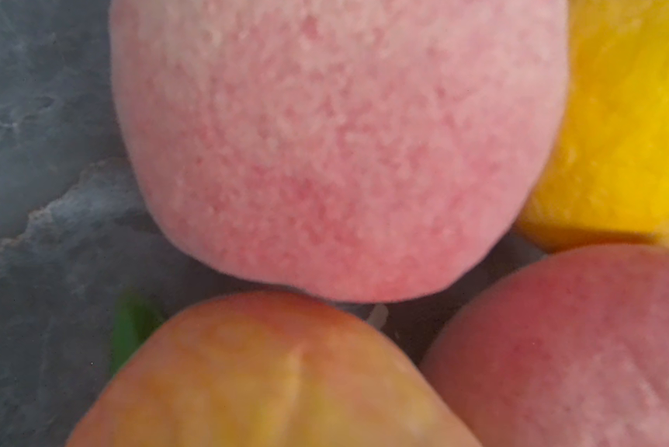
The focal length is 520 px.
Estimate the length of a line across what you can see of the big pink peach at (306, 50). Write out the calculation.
Real size ≈ 6.9 cm
Opposite edges: (111, 5), (563, 111)
Size in pixels = √((563 − 111)² + (111 − 5)²) = 464 px
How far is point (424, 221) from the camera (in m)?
0.07
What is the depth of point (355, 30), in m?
0.07
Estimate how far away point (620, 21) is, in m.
0.10
